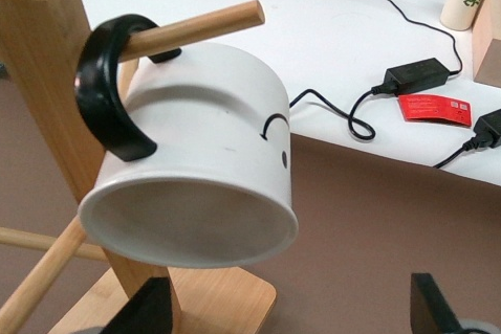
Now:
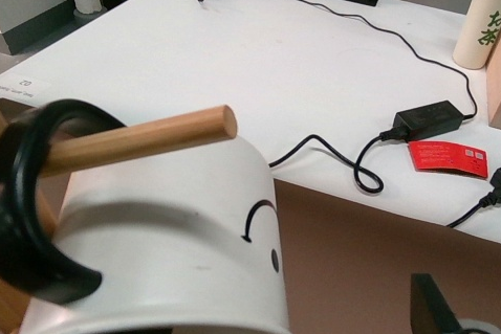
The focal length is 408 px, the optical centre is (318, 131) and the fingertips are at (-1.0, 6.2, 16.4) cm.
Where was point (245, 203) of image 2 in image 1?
[264, 106]
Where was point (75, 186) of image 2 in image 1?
[139, 77]
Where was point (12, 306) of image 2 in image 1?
[87, 173]
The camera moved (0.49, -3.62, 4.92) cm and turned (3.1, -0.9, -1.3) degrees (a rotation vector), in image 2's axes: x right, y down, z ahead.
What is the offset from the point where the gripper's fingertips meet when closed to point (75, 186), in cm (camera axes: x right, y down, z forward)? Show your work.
Match in image 1: (139, 77)
Lens distortion: small
Corrected for the turn = (139, 77) rotated by (-3.1, 0.9, 1.3) degrees = (149, 96)
Parallax in y = 96 - 186 = -90 px
Pixels from centre = 96 - 131 = -35 px
Depth = (focal length × move down - pixels from centre × move ahead) / parallax = (408 × (-3.62) - (-35) × 4.92) / (-90) = (-1476.96 - (-172.2)) / (-90) = -1304.76 / (-90) = 14.5 cm
Right of the camera = (x - centre x) × depth / focal length = (75 - 318) × 14.5 / 408 = -8.6 cm
Down from the camera = (y - centre y) × depth / focal length = (186 - 131) × 14.5 / 408 = 2.0 cm
From the fingertips = (right, down, depth) - fingertips = (-8.6, 2.0, 14.5) - (-1.0, 6.2, 16.4) = (-7.6, -4.2, -1.9) cm
Is that point where the fingertips would close? no
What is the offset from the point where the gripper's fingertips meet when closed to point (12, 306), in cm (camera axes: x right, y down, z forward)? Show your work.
Match in image 1: (87, 173)
Lens distortion: small
Corrected for the turn = (87, 173) rotated by (-3.1, 0.9, 1.3) degrees = (93, 190)
Parallax in y = 190 - 306 = -116 px
Pixels from centre = 190 - 131 = 59 px
Depth = (focal length × move down - pixels from centre × move ahead) / parallax = (408 × (-3.62) - 59 × 4.92) / (-116) = (-1476.96 - 290.28) / (-116) = -1767.24 / (-116) = 15.2 cm
Right of the camera ≈ -11.5 cm
Down from the camera ≈ 6.7 cm
From the fingertips = (right, down, depth) - fingertips = (-11.5, 6.7, 15.2) - (-1.0, 6.2, 16.4) = (-10.5, 0.5, -1.2) cm
Is that point where the fingertips would close? no
